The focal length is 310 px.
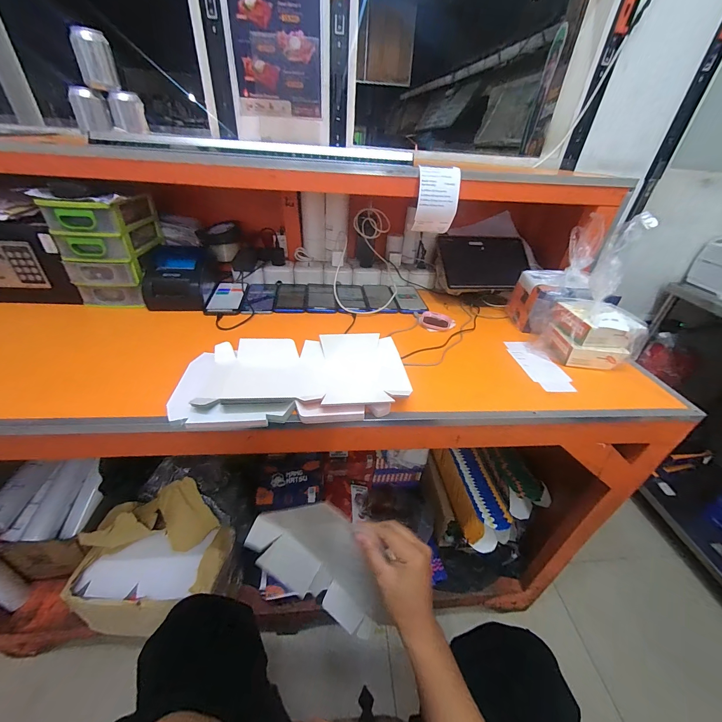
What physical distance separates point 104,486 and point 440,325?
1017mm

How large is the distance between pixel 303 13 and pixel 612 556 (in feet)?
7.18

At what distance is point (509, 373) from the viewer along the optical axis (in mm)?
606

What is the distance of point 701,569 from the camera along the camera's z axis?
1.17 meters

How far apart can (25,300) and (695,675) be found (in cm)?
228.9

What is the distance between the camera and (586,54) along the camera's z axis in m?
0.84

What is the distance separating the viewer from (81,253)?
67.2cm

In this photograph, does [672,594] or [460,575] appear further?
[672,594]

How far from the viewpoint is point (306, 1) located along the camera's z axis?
721 millimetres

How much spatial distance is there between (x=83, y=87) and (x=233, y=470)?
1.01m

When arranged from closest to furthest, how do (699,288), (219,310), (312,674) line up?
(219,310), (312,674), (699,288)

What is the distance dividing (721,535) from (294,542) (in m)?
1.61

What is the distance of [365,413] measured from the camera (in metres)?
0.48

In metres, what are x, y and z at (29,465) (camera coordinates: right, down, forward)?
(-0.912, 0.287, 0.862)

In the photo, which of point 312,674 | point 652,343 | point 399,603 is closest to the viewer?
point 399,603

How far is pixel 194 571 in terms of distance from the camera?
77.8 cm

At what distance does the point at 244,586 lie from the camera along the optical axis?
0.90 meters

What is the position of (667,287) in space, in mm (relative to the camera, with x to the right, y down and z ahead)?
(1205, -288, 1234)

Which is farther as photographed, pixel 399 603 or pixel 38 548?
pixel 38 548

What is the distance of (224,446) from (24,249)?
681 millimetres

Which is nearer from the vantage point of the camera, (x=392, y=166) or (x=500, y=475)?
(x=392, y=166)

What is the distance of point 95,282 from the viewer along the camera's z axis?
2.325ft

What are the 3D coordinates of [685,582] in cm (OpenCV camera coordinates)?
(124.4, 85.0, 120.2)
